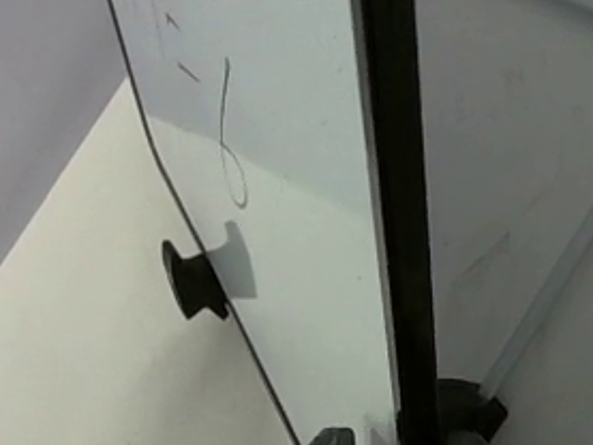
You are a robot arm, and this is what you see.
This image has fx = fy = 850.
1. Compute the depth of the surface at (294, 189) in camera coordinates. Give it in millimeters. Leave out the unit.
155
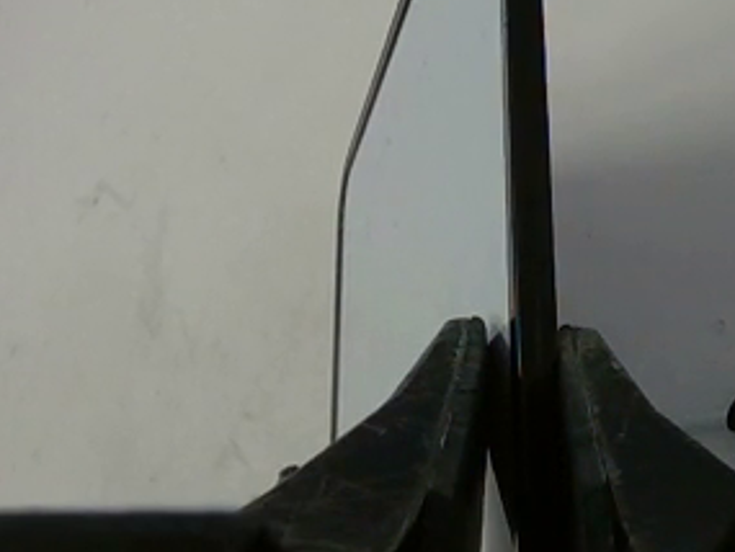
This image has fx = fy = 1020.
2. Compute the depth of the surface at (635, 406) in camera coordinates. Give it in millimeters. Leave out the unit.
105
